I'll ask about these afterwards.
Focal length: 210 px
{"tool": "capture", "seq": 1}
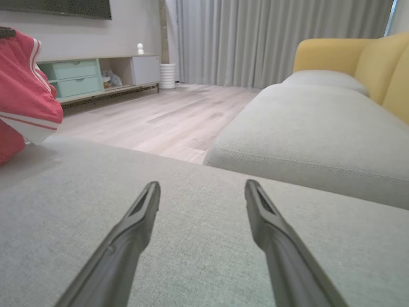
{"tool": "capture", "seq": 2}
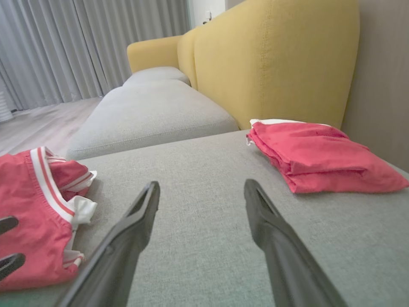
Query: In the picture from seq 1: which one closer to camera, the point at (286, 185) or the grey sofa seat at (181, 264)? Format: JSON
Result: {"estimate": "grey sofa seat at (181, 264)"}
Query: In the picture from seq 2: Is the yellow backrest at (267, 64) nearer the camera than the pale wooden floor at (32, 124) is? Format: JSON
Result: {"estimate": true}
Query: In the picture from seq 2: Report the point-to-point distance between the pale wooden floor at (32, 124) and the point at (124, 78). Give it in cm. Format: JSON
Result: {"estimate_cm": 152.6}
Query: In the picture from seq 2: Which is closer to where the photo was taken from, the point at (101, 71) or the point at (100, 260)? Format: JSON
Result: {"estimate": "point at (100, 260)"}
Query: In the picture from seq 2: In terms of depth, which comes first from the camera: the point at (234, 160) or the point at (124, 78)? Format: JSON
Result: {"estimate": "point at (234, 160)"}
